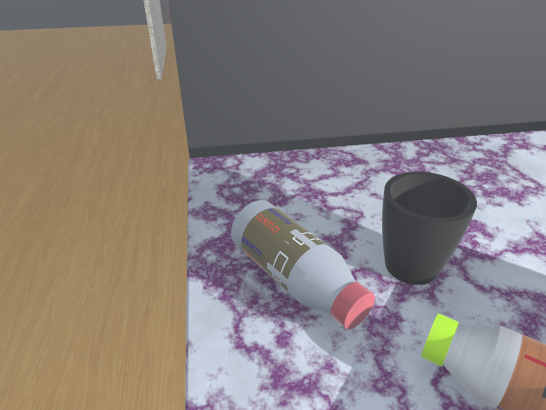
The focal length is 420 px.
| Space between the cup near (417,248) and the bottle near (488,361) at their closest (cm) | 4.7cm |
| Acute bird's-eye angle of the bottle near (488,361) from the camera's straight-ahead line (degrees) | 56 deg |
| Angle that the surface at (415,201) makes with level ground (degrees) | 83 deg |
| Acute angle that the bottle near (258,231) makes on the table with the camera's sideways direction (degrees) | 52 deg |
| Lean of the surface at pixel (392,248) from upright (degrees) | 10 deg |
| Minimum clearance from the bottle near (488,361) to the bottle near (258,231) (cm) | 4.1cm |
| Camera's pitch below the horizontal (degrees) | 36 deg |
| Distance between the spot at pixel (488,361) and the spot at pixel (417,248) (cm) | 9.2cm |
